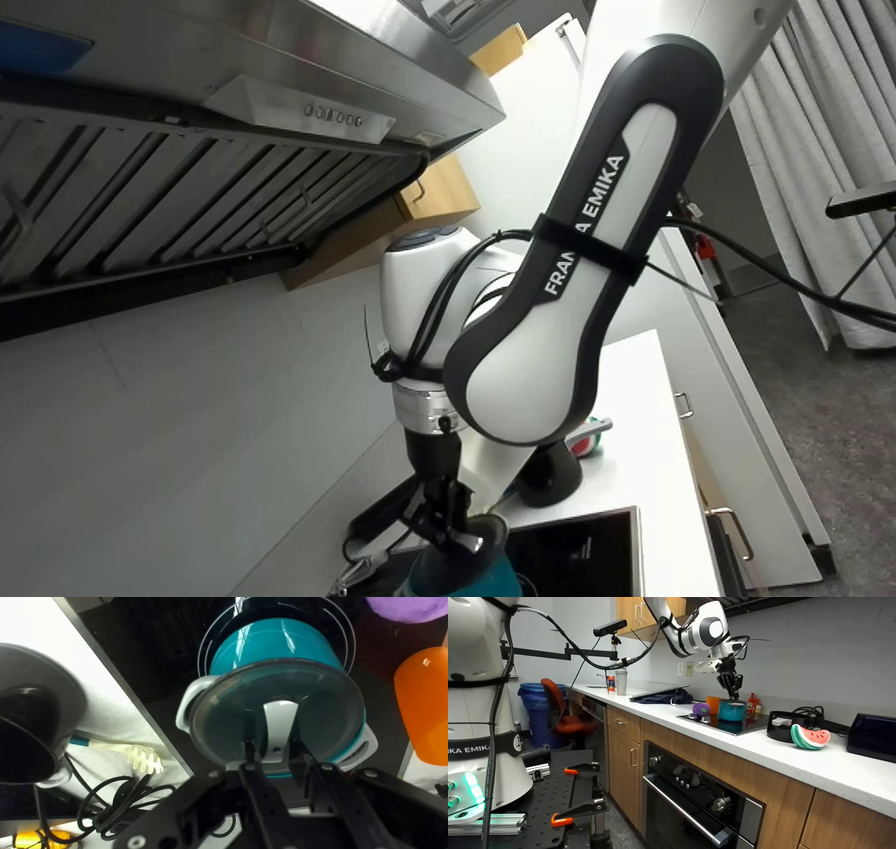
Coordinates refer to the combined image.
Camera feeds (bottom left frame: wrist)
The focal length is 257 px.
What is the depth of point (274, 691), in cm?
13.6
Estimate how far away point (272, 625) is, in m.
0.179
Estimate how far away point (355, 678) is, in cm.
25.1
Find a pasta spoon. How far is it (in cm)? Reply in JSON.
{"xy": [143, 757], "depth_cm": 32.9}
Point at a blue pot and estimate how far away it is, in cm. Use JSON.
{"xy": [276, 642], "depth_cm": 16.1}
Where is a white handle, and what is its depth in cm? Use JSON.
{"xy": [280, 717], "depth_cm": 14.4}
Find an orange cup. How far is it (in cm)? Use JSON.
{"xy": [425, 702], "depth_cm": 20.1}
